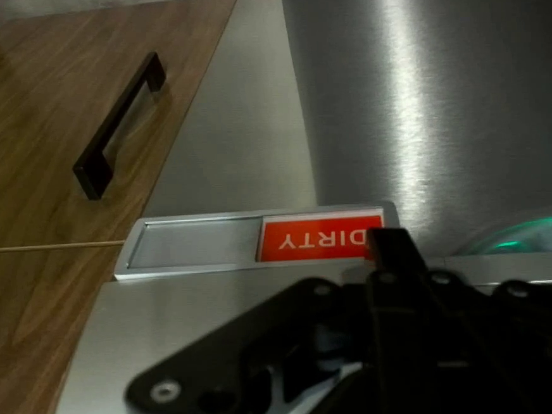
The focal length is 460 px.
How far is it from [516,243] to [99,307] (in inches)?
9.75

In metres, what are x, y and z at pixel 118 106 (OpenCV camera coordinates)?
(-0.150, -0.096, 0.454)

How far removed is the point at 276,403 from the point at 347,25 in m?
0.54

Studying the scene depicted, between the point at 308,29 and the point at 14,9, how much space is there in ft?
2.16

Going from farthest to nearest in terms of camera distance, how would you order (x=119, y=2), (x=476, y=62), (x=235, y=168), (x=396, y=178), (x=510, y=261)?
(x=119, y=2) > (x=476, y=62) > (x=235, y=168) > (x=396, y=178) > (x=510, y=261)

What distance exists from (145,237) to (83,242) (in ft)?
0.26

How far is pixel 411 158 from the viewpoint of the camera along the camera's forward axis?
1.134ft

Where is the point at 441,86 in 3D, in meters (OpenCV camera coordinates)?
(0.152, -0.110, 0.418)

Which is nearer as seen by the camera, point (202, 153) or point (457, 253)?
point (457, 253)

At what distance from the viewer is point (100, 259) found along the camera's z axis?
0.34m

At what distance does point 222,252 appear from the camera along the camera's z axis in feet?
0.96

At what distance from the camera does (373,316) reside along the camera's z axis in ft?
0.33

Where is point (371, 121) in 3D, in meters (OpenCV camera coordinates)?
(0.082, -0.072, 0.391)

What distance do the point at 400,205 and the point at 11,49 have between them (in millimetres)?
686

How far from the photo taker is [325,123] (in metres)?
0.40

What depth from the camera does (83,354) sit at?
257 mm

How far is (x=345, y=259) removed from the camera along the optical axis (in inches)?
10.54

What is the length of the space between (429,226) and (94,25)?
67.7cm

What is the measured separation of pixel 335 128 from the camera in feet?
1.28

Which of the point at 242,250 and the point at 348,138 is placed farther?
the point at 348,138

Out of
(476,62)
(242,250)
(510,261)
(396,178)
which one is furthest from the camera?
(476,62)

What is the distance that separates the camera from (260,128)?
40.8cm

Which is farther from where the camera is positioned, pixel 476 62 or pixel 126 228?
pixel 476 62
